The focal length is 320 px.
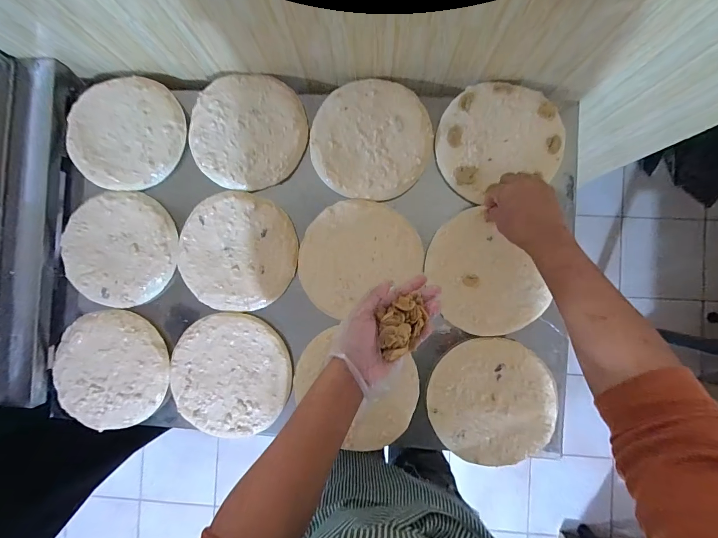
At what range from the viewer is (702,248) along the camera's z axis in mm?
1212

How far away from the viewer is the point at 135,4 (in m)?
0.44

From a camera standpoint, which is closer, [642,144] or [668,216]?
[642,144]

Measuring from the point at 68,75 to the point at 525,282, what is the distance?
881 mm

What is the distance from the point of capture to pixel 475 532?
0.51 metres

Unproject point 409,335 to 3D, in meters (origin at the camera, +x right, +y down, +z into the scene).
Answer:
(0.060, 0.080, 0.390)

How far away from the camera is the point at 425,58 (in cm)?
50.8

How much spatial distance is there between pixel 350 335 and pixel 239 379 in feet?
0.94

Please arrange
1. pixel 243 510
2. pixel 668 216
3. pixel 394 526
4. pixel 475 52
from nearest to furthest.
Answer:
pixel 243 510 → pixel 394 526 → pixel 475 52 → pixel 668 216

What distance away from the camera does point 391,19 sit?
1.447 ft

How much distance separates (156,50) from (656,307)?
1743mm

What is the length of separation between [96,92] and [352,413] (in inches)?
27.51

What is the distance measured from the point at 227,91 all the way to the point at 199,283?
334 millimetres

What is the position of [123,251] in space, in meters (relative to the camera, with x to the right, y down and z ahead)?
(-0.408, -0.031, 0.563)

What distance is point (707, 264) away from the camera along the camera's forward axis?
1208 mm

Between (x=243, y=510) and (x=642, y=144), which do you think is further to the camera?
(x=642, y=144)

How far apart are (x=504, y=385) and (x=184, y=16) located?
724 mm

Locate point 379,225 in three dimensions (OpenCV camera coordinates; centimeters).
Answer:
(3.4, -7.3, 54.1)

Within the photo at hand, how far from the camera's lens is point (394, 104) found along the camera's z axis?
21.04 inches

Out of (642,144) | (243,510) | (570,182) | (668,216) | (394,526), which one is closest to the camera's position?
(243,510)

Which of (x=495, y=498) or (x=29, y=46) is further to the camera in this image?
(x=495, y=498)

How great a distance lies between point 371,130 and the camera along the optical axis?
54.2cm

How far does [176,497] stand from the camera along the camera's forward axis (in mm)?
1377
